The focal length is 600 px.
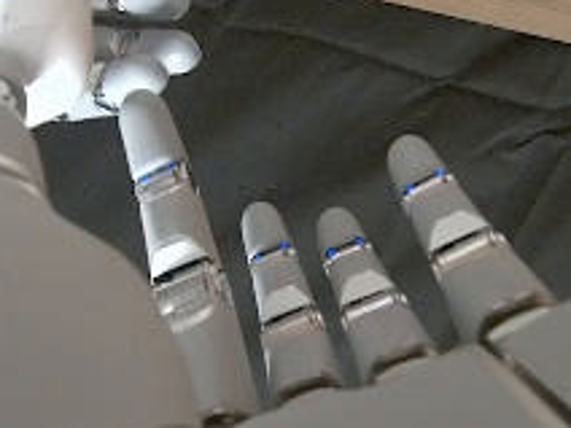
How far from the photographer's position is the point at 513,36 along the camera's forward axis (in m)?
0.537

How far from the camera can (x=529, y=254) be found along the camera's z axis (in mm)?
499

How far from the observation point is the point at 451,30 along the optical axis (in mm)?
564

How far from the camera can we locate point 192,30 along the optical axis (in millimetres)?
723

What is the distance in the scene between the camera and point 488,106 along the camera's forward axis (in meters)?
0.536

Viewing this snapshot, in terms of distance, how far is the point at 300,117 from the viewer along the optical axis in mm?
625

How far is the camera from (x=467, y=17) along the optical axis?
544 millimetres
